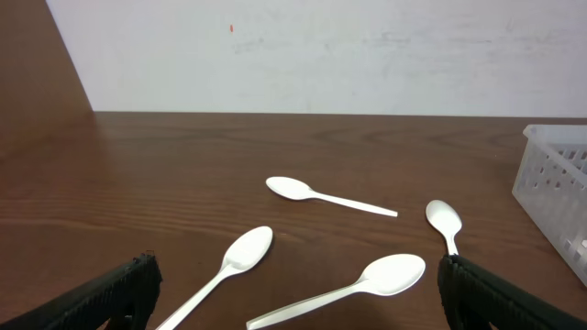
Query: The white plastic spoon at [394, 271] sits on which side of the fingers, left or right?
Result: Right.
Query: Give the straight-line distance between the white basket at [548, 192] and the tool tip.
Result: 0.334 m.
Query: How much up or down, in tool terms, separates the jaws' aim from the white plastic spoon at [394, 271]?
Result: 0.137 m down.
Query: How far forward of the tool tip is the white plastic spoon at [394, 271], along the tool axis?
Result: 0.133 m.
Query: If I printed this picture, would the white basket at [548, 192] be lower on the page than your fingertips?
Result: No.
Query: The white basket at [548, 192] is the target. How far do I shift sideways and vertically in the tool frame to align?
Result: 0.261 m right, 0.086 m down.
